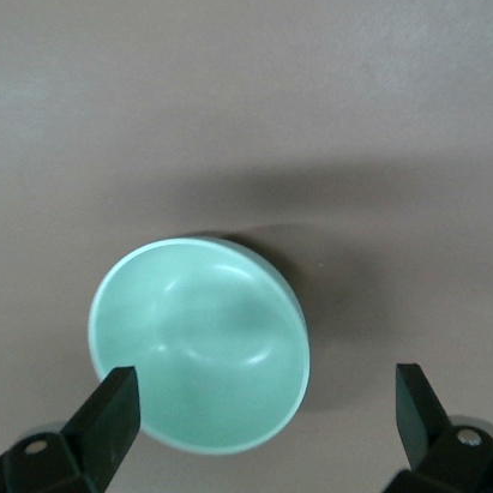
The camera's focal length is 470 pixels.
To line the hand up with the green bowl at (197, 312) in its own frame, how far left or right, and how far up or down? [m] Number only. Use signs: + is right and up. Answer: -0.06, -0.03
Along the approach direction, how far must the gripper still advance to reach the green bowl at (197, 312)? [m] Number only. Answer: 0.15
